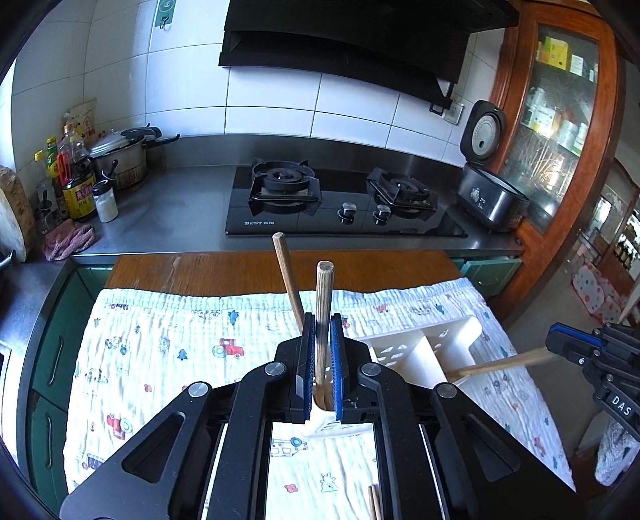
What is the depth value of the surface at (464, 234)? about 29.2 inches
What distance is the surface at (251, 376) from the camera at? about 2.9 inches
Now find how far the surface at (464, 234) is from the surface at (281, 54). about 33.8 inches
